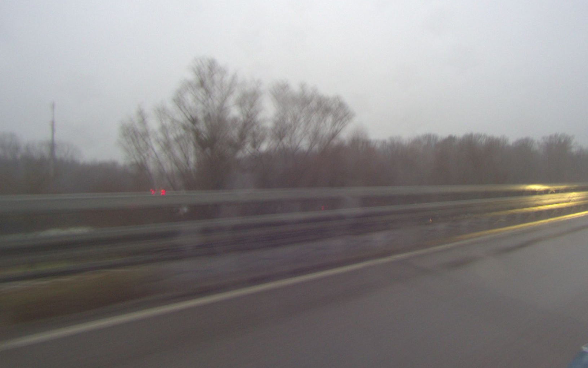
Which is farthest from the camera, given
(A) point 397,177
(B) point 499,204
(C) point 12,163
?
(A) point 397,177

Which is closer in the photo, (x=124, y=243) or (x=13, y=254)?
(x=124, y=243)

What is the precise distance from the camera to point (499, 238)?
845 centimetres

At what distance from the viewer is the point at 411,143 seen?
120 ft

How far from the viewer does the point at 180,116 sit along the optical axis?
142ft

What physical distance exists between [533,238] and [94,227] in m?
9.04

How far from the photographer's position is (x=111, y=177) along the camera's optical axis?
4432 centimetres

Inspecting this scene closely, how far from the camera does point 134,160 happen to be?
185 feet

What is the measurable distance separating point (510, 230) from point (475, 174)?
2134 cm

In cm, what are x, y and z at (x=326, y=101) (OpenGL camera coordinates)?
(431, 1037, -4649)

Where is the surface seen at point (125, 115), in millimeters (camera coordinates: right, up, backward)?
(-22367, 8768, -48129)

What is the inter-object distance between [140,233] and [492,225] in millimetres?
35621

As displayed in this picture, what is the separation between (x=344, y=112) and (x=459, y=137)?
13.1m

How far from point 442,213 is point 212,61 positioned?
27.2 ft

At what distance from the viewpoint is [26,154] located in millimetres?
27780

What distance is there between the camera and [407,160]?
34260 mm

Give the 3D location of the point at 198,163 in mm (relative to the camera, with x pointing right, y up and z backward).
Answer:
(-11041, 2285, -41731)

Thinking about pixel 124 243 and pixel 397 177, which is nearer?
pixel 397 177

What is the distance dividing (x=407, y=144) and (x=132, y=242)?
30944 millimetres

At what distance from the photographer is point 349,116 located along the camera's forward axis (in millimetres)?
39680

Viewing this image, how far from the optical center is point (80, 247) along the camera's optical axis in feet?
160

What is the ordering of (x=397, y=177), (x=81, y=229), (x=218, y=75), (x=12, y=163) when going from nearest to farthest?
(x=218, y=75) < (x=81, y=229) < (x=12, y=163) < (x=397, y=177)

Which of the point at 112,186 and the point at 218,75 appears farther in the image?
the point at 112,186
